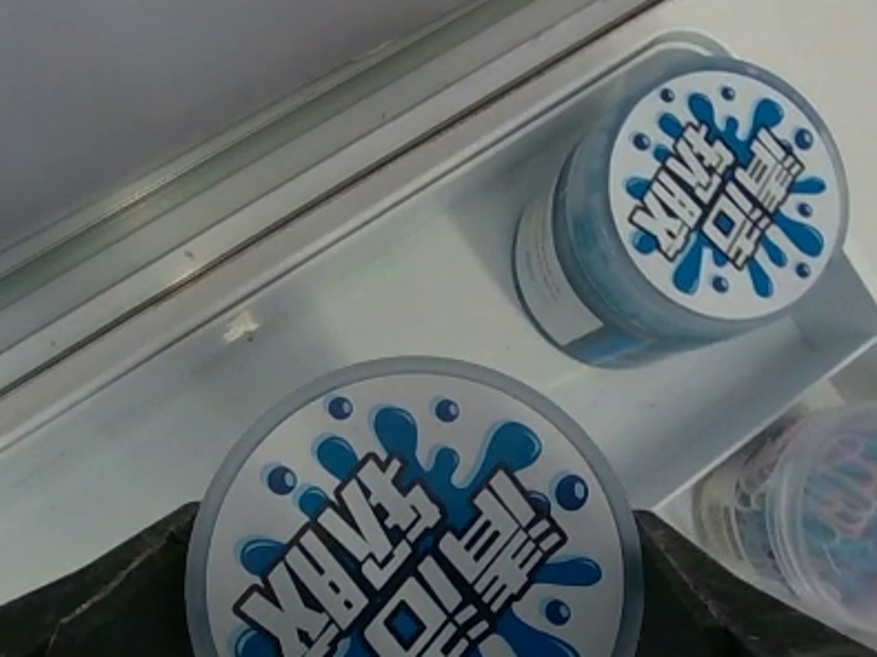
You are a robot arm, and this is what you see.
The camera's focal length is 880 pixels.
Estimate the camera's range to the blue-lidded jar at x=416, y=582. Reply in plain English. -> Close to 11.1 cm.
